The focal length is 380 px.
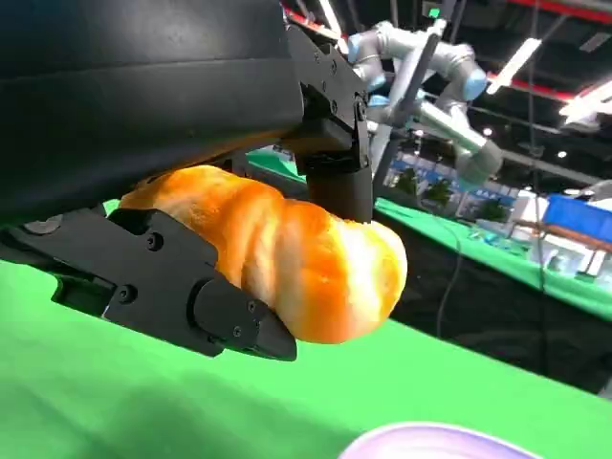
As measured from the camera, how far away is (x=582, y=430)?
1.053ft

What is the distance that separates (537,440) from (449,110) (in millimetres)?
1610

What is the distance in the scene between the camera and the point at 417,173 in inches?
206.01

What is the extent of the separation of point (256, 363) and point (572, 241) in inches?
34.53

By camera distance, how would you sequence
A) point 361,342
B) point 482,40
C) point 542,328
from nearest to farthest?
point 361,342, point 542,328, point 482,40

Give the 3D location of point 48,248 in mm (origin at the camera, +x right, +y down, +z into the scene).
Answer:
(-47, 3, 67)

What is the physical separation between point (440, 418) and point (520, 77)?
20.599 ft

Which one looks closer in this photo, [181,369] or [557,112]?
[181,369]

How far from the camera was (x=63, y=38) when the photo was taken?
2.07 inches

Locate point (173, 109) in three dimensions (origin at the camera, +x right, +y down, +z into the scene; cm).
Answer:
(-2.3, -2.0, 6.3)

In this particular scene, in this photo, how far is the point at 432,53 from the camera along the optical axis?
791 mm

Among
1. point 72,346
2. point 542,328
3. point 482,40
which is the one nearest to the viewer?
point 72,346

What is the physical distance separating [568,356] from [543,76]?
18.822ft

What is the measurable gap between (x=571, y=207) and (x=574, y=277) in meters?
0.183

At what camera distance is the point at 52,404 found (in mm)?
175

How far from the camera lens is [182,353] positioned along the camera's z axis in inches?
9.82

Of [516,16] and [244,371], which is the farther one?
[516,16]

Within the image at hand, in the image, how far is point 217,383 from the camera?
0.230m

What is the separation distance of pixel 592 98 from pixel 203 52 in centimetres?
660.0

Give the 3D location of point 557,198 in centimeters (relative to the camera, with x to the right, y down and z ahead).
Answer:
(60.8, -8.1, 92.4)

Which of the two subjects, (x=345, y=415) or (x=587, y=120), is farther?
(x=587, y=120)

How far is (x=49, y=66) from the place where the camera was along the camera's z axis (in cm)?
5.2

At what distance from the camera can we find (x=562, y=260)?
0.818 meters
